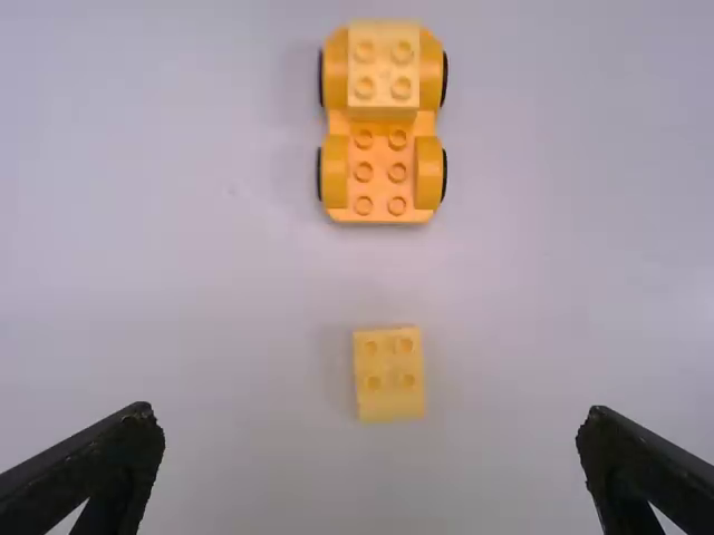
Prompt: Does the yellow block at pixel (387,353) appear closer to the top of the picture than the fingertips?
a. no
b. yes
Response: b

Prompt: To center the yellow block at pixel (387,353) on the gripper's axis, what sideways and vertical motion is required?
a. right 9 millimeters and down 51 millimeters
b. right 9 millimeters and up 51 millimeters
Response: a

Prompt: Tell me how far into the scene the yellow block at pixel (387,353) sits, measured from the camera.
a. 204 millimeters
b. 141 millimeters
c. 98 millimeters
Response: a

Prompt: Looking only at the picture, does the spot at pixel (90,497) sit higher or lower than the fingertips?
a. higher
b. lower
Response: b

